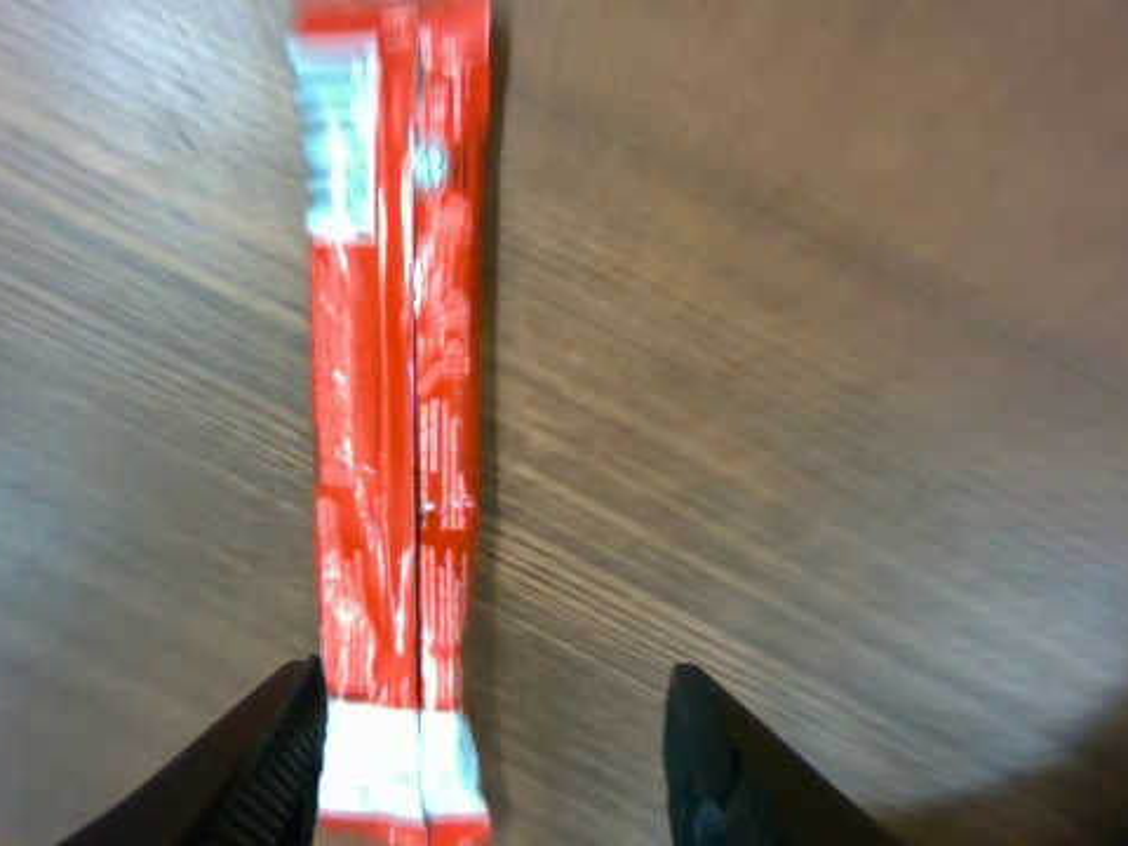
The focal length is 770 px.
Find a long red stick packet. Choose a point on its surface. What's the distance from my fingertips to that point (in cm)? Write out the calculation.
Where the fingertips would meet: at (491, 700), depth ≈ 9.5 cm
Long red stick packet: at (388, 55), depth ≈ 13.0 cm
Ahead = object depth - fingertip depth = 13.0 - 9.5 = 3.5 cm
Right of the fingertips ≈ -1.8 cm
Down from the fingertips ≈ -9.7 cm
Distance = √(ahead² + right² + down²) = √(3.5² + (-1.8)² + (-9.7)²) = 10.5 cm
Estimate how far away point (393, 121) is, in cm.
13.0
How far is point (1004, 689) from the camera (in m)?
0.14
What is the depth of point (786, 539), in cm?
14.5
